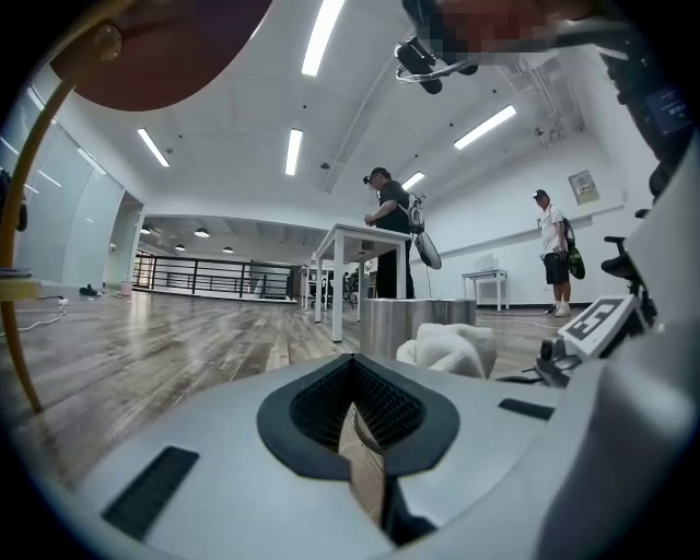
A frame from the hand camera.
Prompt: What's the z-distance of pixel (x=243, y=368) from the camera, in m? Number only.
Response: 0.51

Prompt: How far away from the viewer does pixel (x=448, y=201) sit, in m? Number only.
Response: 3.93

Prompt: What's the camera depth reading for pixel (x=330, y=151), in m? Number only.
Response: 3.26

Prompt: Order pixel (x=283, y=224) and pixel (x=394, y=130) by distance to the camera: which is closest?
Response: pixel (x=394, y=130)

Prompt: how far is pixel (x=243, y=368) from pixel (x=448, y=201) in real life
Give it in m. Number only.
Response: 5.22

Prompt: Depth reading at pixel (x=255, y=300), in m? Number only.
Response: 3.67

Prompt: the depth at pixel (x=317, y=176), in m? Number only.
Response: 4.08

